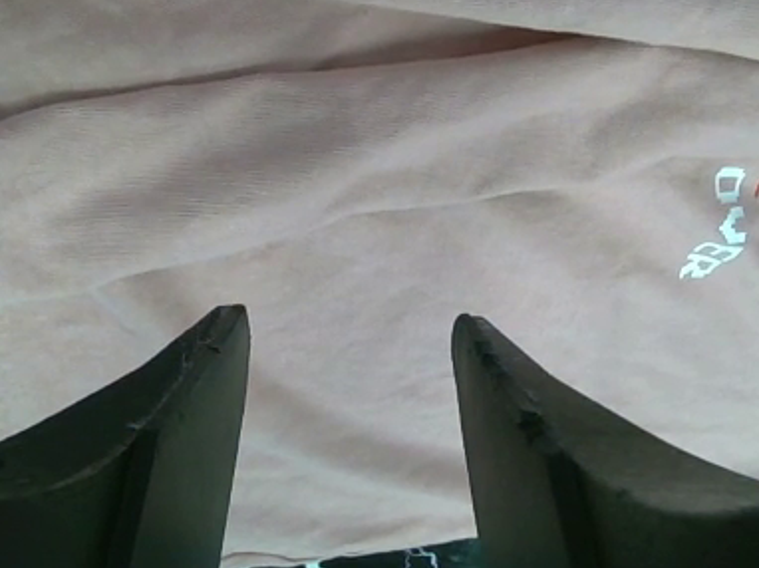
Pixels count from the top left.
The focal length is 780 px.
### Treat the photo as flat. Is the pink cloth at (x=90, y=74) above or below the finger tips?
above

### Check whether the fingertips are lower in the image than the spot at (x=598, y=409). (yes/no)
no

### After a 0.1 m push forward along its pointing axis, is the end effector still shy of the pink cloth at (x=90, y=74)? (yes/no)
no

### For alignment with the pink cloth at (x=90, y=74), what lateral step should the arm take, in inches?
left: 2.4 in

